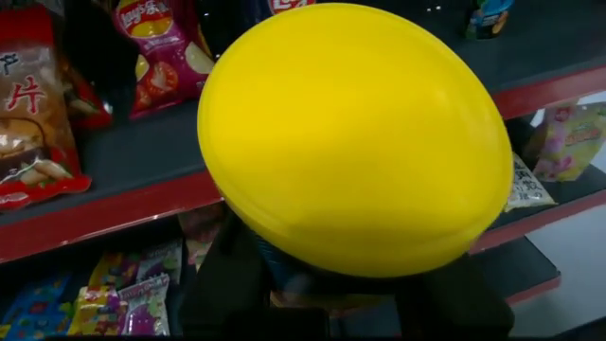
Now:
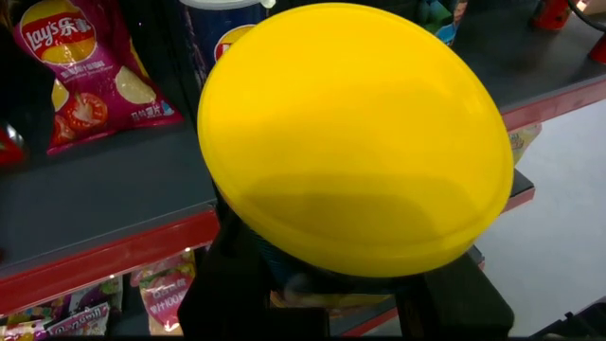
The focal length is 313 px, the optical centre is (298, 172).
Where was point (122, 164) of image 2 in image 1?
[187, 123]
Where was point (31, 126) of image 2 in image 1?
[118, 100]
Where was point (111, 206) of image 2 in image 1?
[176, 152]
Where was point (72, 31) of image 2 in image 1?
[155, 11]
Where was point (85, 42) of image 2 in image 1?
[164, 19]
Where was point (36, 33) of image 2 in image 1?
[128, 14]
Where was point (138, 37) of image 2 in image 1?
[206, 26]
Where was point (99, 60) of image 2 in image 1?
[174, 35]
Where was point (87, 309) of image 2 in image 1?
[151, 278]
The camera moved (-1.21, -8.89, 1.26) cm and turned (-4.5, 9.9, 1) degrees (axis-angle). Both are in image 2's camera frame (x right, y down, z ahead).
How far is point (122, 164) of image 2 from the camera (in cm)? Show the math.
Match in image 1: (187, 123)
Lens distortion: small
Without the rotation = (187, 123) rotated by (4.5, -9.9, -1) degrees = (118, 95)
Shift in y = 95 - 164 = -69 px
Pixels from centre = 95 - 172 = -77 px
Depth = (focal length * move down - pixels from centre * move ahead) / shift = (313 * (-8.89) - (-77) * 1.26) / (-69) = (-2782.57 - (-97.02)) / (-69) = -2685.55 / (-69) = 38.9 cm
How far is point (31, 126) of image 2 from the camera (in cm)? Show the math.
Match in image 1: (118, 100)
Lens distortion: small
Without the rotation = (118, 100) rotated by (4.5, -9.9, -1) degrees = (30, 66)
Shift in y = 66 - 126 = -60 px
Pixels from centre = 66 - 172 = -106 px
Depth = (focal length * move down - pixels from centre * move ahead) / shift = (313 * (-8.89) - (-106) * 1.26) / (-60) = (-2782.57 - (-133.56)) / (-60) = -2649.01 / (-60) = 44.2 cm
